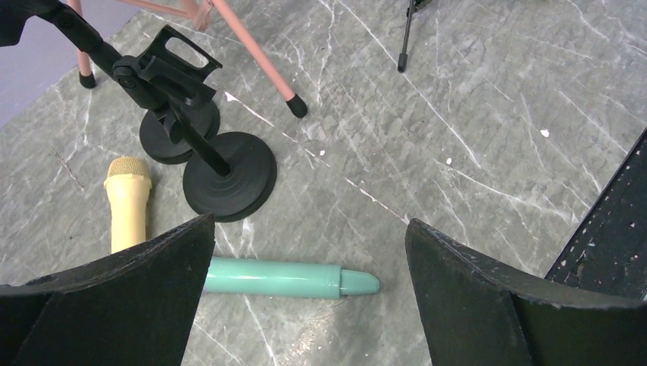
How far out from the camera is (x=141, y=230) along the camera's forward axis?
1.219 feet

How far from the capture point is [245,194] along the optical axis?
371 millimetres

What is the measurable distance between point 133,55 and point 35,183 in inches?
9.40

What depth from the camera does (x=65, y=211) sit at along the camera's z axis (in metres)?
0.428

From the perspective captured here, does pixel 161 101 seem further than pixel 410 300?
No

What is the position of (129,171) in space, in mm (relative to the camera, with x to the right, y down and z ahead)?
(-224, -16, 379)

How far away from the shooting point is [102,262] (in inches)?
3.55

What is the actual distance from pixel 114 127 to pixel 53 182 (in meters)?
0.110

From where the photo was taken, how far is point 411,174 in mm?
361

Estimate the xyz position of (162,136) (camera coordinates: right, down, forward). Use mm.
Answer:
(-207, -63, 425)

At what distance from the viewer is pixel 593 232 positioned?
306mm

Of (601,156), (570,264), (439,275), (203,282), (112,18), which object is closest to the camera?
(439,275)

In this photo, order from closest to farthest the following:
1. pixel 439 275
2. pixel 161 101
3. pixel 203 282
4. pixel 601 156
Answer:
1. pixel 439 275
2. pixel 203 282
3. pixel 161 101
4. pixel 601 156

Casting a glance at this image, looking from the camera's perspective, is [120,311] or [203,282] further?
[203,282]

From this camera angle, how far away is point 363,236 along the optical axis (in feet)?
1.130

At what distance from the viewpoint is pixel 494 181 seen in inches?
13.46

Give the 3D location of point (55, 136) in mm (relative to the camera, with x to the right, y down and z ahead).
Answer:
(-399, -73, 485)

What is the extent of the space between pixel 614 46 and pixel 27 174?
778mm

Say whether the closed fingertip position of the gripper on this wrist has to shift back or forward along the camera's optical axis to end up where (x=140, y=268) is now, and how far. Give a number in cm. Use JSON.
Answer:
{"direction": "back", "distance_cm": 6.0}

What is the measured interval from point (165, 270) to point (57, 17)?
0.982 ft

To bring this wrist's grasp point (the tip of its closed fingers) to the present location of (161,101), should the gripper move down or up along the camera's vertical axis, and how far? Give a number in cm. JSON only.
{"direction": "up", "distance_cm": 8.4}

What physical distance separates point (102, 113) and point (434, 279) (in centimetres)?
54.1

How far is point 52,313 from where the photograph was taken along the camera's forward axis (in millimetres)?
61

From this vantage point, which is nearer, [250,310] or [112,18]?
[250,310]

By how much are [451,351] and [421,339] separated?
227 mm

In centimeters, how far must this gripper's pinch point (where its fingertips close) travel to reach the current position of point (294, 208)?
22.3

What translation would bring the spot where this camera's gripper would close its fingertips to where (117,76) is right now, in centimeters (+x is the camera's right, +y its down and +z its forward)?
(-13.9, -9.4, 8.1)
